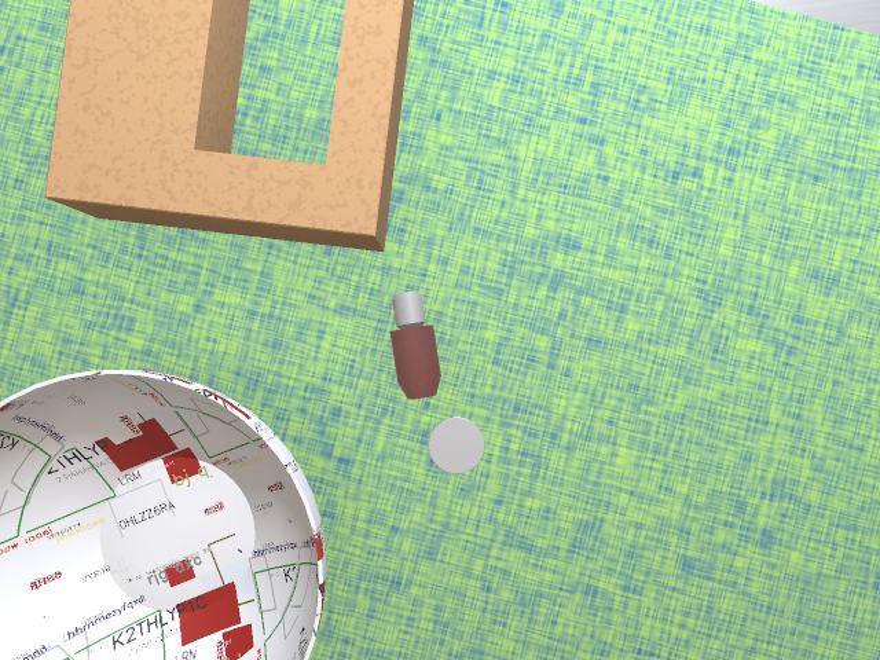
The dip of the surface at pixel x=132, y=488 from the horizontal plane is 0 degrees.
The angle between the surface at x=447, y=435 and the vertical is 90 degrees.
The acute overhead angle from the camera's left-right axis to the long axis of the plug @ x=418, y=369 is 81 degrees.
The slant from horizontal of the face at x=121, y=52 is 0 degrees.
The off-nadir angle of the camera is 1 degree.
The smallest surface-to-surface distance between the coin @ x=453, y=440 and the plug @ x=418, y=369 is 0.012 meters.
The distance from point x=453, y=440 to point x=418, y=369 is 0.035 meters.
